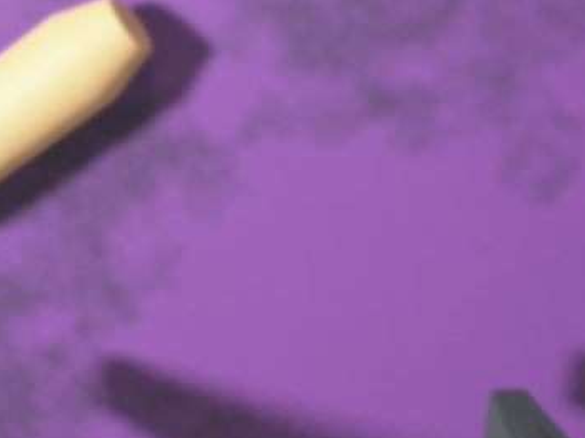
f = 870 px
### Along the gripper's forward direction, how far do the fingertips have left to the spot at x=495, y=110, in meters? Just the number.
0.018

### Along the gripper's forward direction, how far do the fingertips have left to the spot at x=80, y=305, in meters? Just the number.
0.019

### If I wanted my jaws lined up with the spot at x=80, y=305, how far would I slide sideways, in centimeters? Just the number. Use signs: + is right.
-2.1

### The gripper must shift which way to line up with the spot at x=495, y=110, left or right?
right

